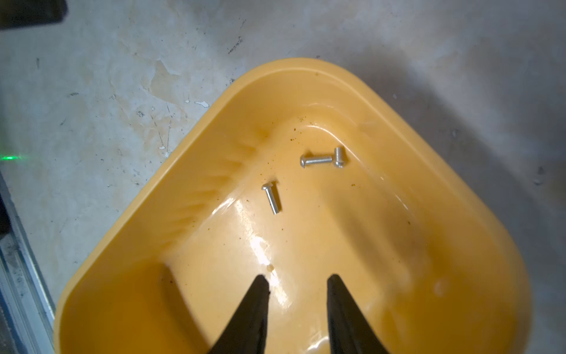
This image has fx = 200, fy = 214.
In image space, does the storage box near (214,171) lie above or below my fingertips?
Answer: above
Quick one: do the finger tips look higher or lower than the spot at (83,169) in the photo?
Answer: lower
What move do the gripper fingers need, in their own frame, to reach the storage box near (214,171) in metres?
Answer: 0.055 m left / 0.028 m up / 0.063 m forward
